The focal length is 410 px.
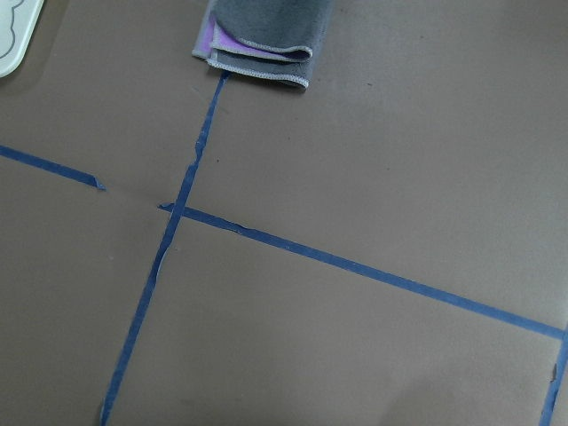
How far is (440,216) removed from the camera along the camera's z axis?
15.96 inches

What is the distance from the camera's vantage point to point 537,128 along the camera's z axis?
413mm

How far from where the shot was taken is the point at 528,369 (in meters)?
0.397

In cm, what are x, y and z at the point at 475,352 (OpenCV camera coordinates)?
(18.4, 13.7, 39.7)

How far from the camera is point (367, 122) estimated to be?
411 millimetres

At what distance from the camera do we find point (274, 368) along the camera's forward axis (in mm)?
393

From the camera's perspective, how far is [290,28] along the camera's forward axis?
0.399 metres

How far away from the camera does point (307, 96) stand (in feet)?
1.352

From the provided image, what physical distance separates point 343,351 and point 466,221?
0.176 m

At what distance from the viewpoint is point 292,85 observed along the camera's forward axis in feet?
1.352

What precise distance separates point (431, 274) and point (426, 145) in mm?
128

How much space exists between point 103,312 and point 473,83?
430 millimetres

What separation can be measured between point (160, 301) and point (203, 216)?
0.092 meters

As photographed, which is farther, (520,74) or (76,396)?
(520,74)

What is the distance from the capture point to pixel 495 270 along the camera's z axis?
403 mm

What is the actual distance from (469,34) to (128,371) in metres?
0.476

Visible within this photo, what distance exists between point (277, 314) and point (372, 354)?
0.325ft

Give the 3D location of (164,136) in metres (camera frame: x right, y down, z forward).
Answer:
(-0.119, -0.075, 0.407)

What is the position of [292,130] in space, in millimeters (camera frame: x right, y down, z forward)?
(7, -82, 410)
